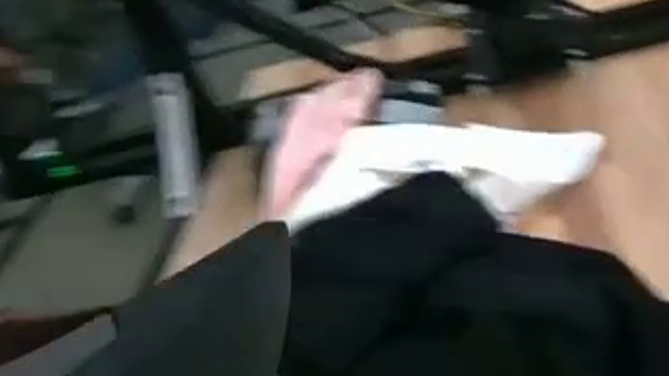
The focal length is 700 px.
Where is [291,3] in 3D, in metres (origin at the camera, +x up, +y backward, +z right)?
(0.275, -1.046, -0.061)

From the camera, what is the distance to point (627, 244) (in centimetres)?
49.3

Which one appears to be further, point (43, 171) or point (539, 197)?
point (43, 171)

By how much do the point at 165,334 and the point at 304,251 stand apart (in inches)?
17.01

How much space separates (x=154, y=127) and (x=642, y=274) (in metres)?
0.639

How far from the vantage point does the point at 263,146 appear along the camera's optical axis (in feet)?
2.346

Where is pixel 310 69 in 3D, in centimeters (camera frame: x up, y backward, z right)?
(14.9, -88.4, -2.7)

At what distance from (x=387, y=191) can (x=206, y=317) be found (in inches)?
16.87

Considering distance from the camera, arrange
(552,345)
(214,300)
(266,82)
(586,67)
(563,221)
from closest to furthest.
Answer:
(214,300) < (552,345) < (563,221) < (586,67) < (266,82)

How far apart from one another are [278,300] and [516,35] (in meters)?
0.647

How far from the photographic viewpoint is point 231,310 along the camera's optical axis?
0.087 metres

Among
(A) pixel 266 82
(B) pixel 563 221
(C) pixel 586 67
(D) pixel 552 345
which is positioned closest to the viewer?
(D) pixel 552 345

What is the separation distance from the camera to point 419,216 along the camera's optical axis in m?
0.472

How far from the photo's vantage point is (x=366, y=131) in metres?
0.637

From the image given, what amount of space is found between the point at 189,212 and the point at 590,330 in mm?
471

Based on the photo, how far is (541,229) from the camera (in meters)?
0.541

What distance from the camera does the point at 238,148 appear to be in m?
0.823

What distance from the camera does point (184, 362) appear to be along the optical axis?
0.251ft

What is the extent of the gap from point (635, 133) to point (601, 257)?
193 millimetres

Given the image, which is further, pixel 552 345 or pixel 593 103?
pixel 593 103

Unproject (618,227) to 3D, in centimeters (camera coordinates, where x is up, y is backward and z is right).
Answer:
(-3.1, -51.0, 21.5)

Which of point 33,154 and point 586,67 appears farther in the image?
point 33,154

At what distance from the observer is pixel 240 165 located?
2.591ft
